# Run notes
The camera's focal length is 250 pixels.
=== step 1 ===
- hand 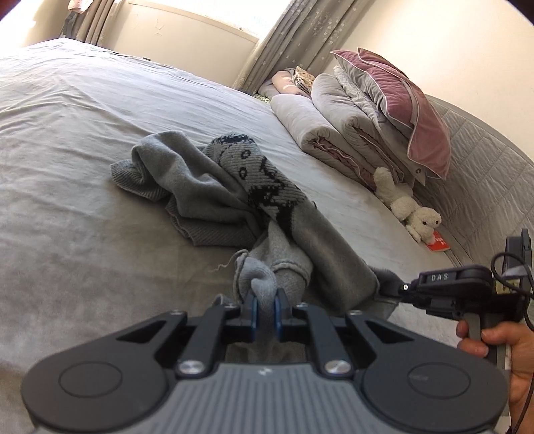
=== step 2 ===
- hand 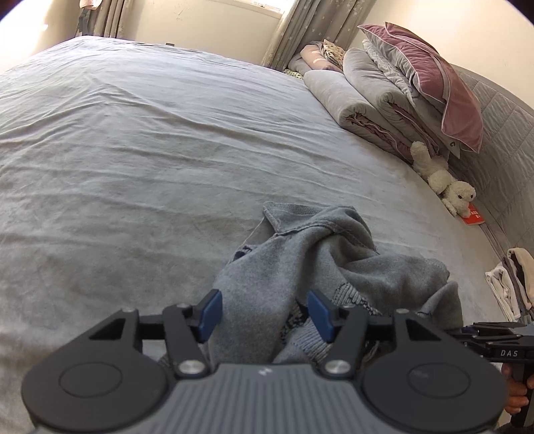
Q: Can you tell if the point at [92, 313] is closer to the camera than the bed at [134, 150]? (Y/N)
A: Y
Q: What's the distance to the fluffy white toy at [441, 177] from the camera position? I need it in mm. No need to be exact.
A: Relative to the camera, the fluffy white toy at [441, 177] sits at a depth of 695 millimetres.
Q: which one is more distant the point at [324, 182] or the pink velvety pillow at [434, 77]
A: Comparing the point at [324, 182] with the pink velvety pillow at [434, 77], the object at greater depth is the pink velvety pillow at [434, 77].
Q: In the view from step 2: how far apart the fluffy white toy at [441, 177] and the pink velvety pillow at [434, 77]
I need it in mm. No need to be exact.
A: Measured in 3D, the distance from the fluffy white toy at [441, 177] to the pink velvety pillow at [434, 77] is 348 millimetres.
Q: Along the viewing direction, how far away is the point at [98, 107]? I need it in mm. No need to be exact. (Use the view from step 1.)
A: The camera's distance to the point at [98, 107] comes out to 353 millimetres.
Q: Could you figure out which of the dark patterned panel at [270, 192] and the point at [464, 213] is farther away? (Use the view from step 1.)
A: For the dark patterned panel at [270, 192] versus the point at [464, 213], the deeper object is the point at [464, 213].
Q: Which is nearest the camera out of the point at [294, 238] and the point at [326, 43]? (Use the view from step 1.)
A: Of the two, the point at [294, 238] and the point at [326, 43], the one nearest the camera is the point at [294, 238].
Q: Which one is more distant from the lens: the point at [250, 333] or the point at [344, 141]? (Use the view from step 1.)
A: Between the point at [250, 333] and the point at [344, 141], the one lying at greater depth is the point at [344, 141].
